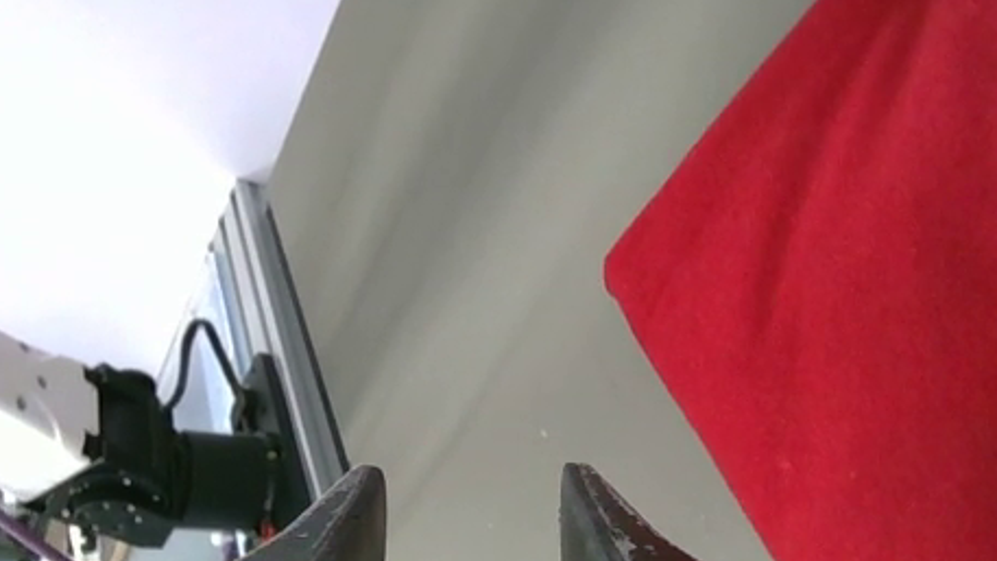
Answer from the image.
Find the left/right offset of the crimson cloth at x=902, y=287 relative to the tips of the gripper.
1) 108 mm left
2) 108 mm right
2
Distance of the crimson cloth from the lens?
1) 110 mm
2) 217 mm
2
